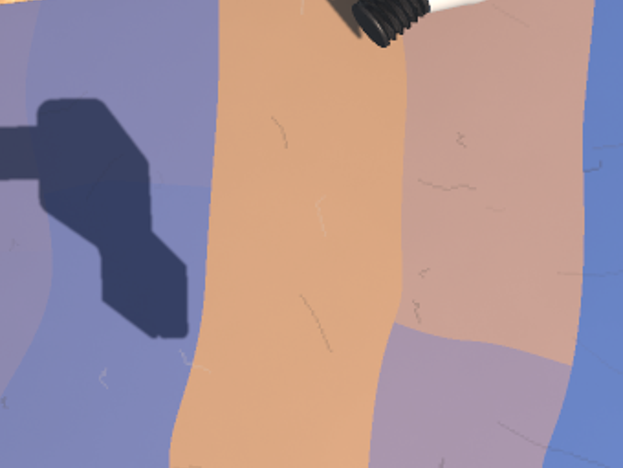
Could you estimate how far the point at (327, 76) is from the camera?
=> 261mm
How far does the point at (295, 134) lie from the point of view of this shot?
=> 260mm
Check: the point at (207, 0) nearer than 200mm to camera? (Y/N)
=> N
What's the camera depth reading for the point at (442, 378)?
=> 265mm
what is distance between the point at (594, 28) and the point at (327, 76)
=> 72mm
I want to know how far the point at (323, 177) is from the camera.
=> 261mm
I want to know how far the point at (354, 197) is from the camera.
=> 262mm
